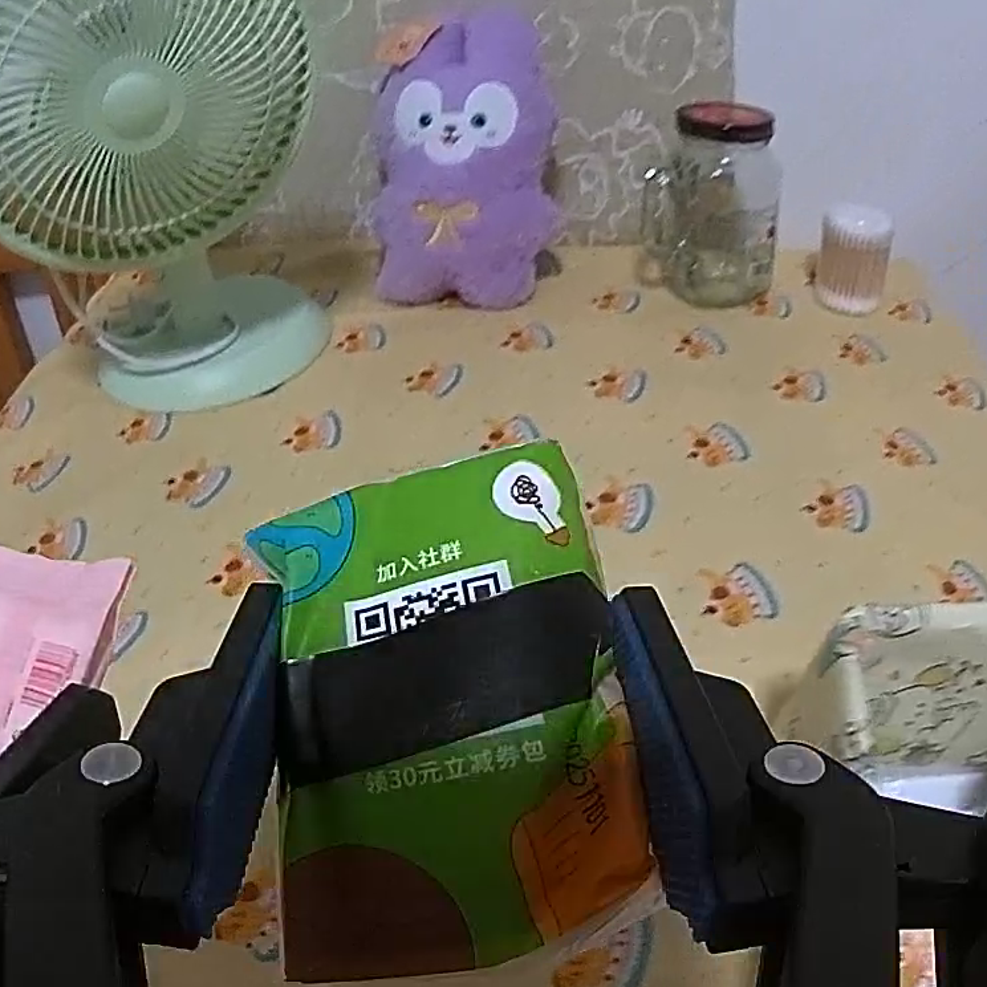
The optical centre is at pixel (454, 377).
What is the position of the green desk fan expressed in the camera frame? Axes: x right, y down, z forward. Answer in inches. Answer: (-6.5, -6.5, 14.3)
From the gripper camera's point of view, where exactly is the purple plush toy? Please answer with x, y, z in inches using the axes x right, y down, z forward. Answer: (0.3, -5.2, 22.4)
